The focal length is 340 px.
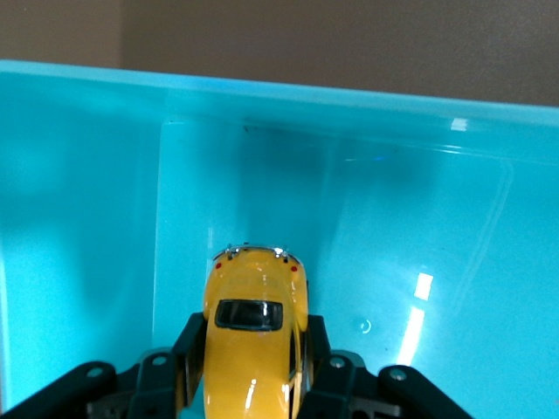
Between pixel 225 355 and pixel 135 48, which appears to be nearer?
pixel 225 355

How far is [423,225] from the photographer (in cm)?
18.6

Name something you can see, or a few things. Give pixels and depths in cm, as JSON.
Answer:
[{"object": "turquoise bin", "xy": [349, 174], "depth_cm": 19.3}, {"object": "yellow beetle car", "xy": [253, 292], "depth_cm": 13.9}]

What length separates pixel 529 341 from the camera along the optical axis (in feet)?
0.592

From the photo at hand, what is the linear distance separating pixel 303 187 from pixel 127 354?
0.573 ft

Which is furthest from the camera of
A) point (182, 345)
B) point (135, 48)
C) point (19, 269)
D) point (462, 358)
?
point (135, 48)

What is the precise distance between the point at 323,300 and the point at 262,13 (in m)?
0.174

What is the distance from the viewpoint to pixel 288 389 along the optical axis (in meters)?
0.132

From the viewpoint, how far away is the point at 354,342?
210mm

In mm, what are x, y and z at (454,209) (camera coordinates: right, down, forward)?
(93, 0, 180)

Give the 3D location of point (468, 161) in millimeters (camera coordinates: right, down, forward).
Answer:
(97, -26, 174)

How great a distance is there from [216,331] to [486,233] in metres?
0.145

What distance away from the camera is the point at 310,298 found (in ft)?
0.701

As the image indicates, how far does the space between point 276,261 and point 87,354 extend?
14.3cm

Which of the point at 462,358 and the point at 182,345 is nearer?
the point at 182,345

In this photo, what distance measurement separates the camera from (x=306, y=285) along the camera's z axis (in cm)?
15.5

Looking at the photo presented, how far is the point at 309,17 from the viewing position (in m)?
0.185

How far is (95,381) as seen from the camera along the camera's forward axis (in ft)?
0.340
